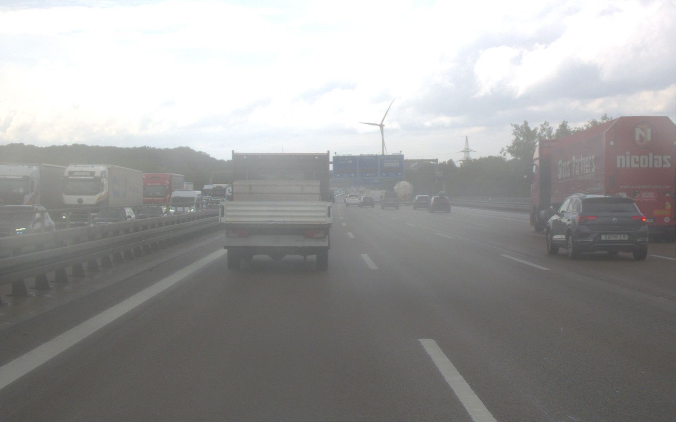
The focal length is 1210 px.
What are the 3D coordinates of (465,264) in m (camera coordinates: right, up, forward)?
(2.67, -1.18, 24.80)

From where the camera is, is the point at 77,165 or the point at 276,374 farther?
the point at 77,165

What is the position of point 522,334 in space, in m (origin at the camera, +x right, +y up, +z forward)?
(1.96, -1.34, 12.69)

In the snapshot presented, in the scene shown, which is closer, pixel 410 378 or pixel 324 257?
pixel 410 378

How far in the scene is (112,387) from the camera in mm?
9080

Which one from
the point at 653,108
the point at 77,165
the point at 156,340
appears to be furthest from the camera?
the point at 77,165

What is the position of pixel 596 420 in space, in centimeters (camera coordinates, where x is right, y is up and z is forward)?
(172, -140, 795)

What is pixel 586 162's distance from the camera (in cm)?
4288

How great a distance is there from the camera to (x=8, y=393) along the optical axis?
29.0 ft

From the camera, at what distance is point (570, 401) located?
339 inches

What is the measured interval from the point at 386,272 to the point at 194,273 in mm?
3514

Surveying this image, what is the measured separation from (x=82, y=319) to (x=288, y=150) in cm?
1006

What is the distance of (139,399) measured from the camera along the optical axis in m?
8.64

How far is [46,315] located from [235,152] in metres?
9.63

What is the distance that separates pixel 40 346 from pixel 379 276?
10340 millimetres

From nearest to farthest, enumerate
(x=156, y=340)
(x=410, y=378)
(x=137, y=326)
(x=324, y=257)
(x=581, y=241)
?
1. (x=410, y=378)
2. (x=156, y=340)
3. (x=137, y=326)
4. (x=324, y=257)
5. (x=581, y=241)

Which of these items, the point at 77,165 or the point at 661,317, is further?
the point at 77,165

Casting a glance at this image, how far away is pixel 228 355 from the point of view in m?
11.0

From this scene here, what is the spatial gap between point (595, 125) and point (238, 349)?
1110 inches

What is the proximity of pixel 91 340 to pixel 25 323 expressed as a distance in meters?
1.51

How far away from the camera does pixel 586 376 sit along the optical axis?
391 inches

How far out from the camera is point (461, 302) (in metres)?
16.4

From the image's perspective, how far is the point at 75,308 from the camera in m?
15.2
